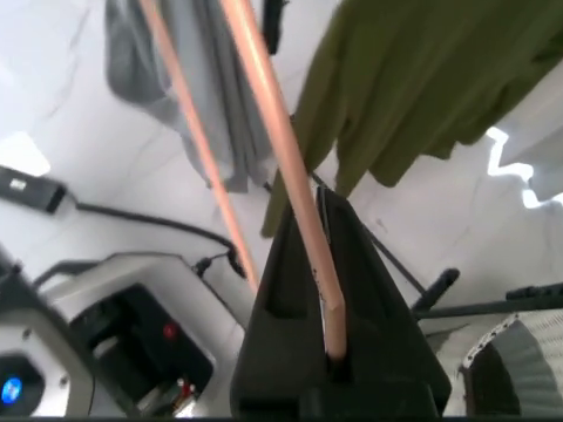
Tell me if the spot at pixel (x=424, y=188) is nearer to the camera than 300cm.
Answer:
Yes.
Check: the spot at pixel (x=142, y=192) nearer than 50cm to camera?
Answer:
No.
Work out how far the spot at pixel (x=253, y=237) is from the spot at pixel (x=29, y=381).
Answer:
Approx. 83.9cm.
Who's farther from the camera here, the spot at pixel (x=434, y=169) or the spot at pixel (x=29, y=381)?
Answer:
The spot at pixel (x=434, y=169).
